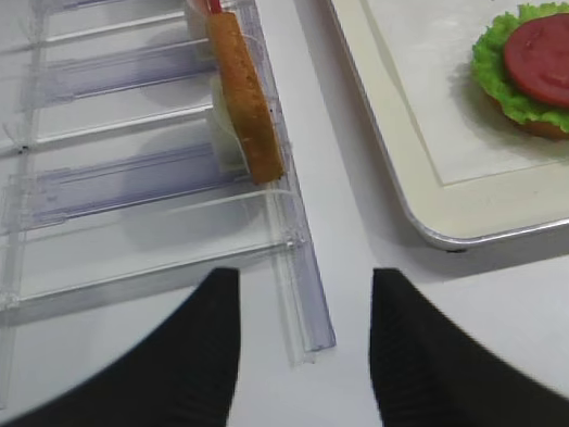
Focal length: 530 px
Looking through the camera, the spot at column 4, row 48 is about 0.44 meters away.
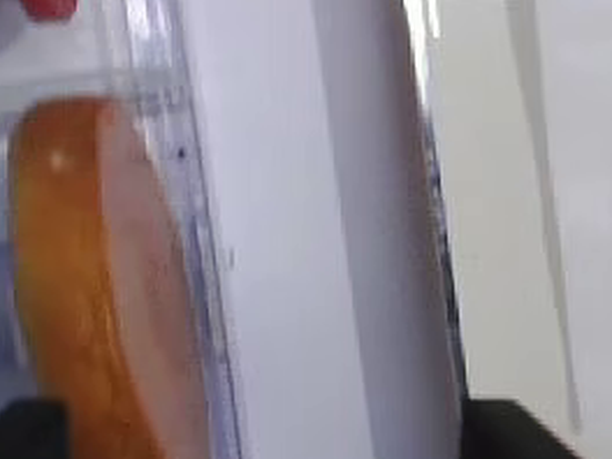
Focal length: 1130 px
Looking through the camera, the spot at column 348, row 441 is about 0.30 meters away.
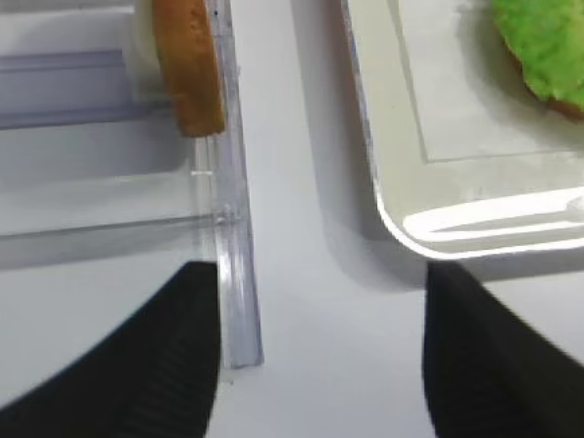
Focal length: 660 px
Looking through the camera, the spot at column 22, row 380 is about 0.28 meters away.
